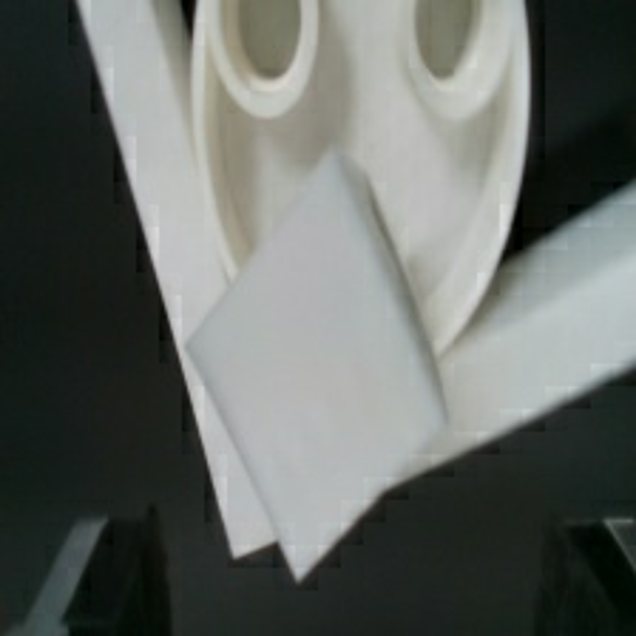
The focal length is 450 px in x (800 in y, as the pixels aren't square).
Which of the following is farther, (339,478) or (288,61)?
(288,61)

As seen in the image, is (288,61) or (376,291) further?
(288,61)

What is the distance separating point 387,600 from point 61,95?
17.6cm

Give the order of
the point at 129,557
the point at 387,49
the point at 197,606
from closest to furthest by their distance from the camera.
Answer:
the point at 129,557 → the point at 387,49 → the point at 197,606

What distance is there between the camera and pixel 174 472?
0.19 m

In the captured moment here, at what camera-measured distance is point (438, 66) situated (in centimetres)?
15.4

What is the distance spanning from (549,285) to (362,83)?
2.93 inches

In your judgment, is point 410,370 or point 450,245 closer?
point 410,370

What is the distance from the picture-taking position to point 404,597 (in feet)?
0.66

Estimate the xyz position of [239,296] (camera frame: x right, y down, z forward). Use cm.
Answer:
(-1.5, -0.2, 8.1)

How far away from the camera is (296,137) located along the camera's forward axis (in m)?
0.16

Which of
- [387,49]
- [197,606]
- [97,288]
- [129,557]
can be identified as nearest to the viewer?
[129,557]

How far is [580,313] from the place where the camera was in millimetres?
147

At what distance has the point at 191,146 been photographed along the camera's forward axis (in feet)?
0.46

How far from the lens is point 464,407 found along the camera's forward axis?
0.15 m

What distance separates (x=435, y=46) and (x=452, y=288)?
4.7 cm

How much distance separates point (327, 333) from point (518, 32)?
90mm

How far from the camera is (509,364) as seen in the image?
0.15 metres

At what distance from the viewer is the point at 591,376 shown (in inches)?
5.93

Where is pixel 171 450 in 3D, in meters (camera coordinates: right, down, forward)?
(-0.064, 0.033, 0.190)

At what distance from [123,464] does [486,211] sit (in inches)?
6.13

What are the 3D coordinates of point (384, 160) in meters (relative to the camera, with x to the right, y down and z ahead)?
(0.022, -0.031, 0.160)

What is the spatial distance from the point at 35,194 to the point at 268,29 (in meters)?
0.10
